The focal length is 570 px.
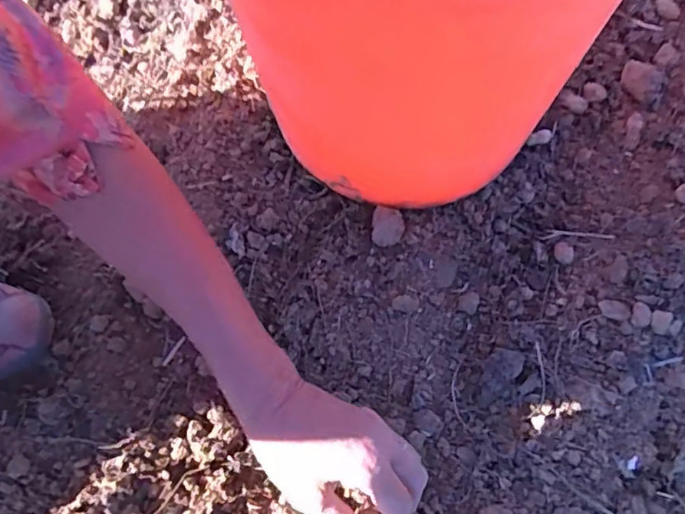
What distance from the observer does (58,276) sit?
1.617 ft

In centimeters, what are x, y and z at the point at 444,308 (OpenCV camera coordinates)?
(8.4, 4.3, 46.0)

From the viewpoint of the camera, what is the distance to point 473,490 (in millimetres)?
387

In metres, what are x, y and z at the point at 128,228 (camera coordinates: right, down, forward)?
(-0.129, -0.016, 0.361)

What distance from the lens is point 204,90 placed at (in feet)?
1.822

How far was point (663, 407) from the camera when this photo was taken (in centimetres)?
40.0

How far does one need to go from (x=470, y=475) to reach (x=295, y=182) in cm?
28.2

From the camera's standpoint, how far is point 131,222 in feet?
1.176

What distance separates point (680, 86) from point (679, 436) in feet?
1.080

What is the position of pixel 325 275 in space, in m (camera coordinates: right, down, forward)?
(-0.013, 0.016, 0.471)

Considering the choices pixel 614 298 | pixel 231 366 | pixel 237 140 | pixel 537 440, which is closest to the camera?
pixel 231 366

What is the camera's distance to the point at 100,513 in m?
0.376

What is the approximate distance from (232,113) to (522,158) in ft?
0.869

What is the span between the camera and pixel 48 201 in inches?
14.58

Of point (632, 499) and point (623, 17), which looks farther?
point (623, 17)

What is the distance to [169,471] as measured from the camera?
402mm

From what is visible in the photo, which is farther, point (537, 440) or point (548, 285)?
point (548, 285)

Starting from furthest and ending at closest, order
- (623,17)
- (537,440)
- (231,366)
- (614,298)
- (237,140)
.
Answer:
1. (623,17)
2. (237,140)
3. (614,298)
4. (537,440)
5. (231,366)

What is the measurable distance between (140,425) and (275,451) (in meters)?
0.136

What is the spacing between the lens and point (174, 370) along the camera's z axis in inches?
17.87

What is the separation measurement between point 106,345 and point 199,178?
0.524 feet

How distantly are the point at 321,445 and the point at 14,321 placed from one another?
26.7cm

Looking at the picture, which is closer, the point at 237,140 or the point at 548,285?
the point at 548,285
